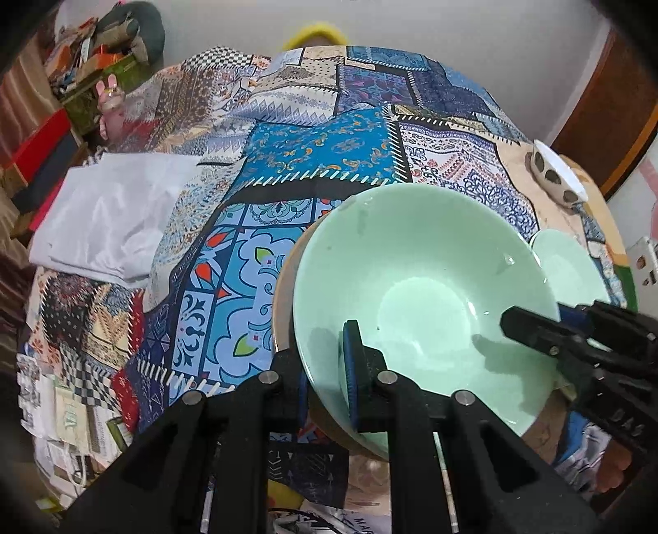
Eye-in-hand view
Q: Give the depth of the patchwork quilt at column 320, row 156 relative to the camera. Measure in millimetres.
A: 239 millimetres
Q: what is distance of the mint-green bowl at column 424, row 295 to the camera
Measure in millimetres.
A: 138 millimetres
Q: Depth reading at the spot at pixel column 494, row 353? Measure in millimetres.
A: 114 millimetres
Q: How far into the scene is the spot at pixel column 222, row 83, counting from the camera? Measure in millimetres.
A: 542 millimetres
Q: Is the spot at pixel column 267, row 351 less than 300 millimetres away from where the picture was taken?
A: Yes
